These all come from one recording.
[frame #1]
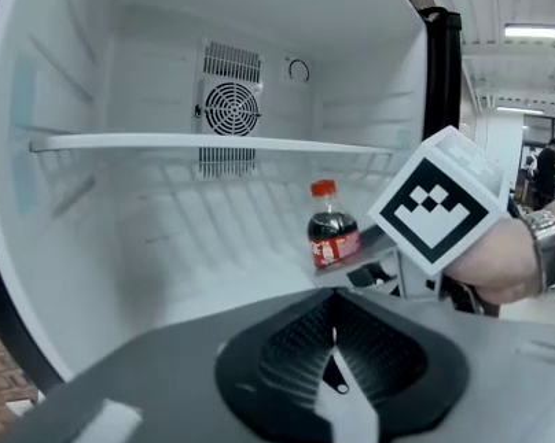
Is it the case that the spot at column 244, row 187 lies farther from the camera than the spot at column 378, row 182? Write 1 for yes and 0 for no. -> 1
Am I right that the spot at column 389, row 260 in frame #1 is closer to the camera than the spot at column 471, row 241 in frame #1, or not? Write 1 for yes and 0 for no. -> 0
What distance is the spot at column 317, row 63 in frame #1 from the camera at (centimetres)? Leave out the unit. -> 31.2
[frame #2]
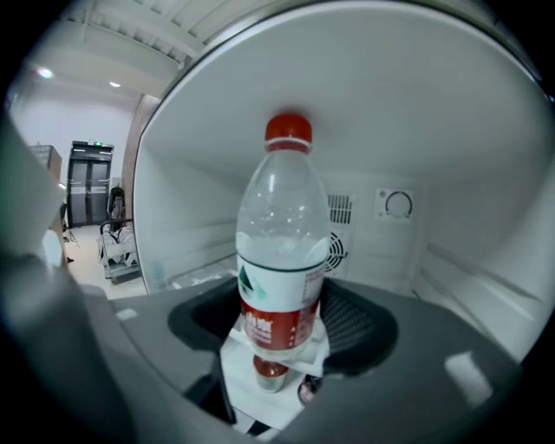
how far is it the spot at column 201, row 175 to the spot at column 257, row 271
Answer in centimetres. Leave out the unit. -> 18.4
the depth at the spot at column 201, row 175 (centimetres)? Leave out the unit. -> 18.0
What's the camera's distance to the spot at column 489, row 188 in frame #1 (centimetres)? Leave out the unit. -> 8.0
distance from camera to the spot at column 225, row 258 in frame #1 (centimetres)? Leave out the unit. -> 35.3
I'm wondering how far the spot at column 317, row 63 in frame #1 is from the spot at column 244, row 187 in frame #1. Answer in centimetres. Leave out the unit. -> 26.6
